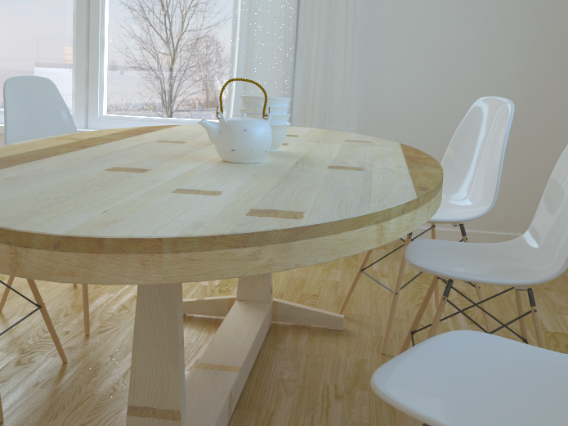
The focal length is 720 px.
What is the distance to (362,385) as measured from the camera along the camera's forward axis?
7.58 ft

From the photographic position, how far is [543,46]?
405 cm

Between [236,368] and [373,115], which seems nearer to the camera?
[236,368]

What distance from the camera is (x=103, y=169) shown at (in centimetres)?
159

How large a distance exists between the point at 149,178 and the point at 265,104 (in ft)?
1.53

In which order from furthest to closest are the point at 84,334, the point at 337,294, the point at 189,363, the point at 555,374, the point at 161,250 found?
the point at 337,294 > the point at 84,334 > the point at 189,363 > the point at 555,374 > the point at 161,250

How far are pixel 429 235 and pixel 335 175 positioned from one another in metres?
2.77

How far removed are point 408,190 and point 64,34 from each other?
3.58 m

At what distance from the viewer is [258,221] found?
3.70 ft

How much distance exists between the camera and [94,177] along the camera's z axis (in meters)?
1.47

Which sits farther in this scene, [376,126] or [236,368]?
[376,126]

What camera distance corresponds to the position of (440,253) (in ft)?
6.91

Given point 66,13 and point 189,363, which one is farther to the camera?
point 66,13

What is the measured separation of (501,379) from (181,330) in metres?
0.62

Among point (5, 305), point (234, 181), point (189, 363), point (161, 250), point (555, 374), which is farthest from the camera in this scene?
point (5, 305)

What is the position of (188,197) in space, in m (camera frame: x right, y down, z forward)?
(-0.17, -0.03, 1.30)

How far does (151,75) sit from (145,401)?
128 inches

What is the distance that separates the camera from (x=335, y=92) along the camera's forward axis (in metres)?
4.17

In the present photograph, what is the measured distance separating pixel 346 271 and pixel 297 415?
1540 mm

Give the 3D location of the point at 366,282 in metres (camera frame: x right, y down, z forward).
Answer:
(0.39, 0.32, 3.42)

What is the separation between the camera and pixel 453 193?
9.38 feet

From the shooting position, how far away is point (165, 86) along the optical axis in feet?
14.7

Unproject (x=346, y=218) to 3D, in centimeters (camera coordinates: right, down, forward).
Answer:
(10, 1, 119)
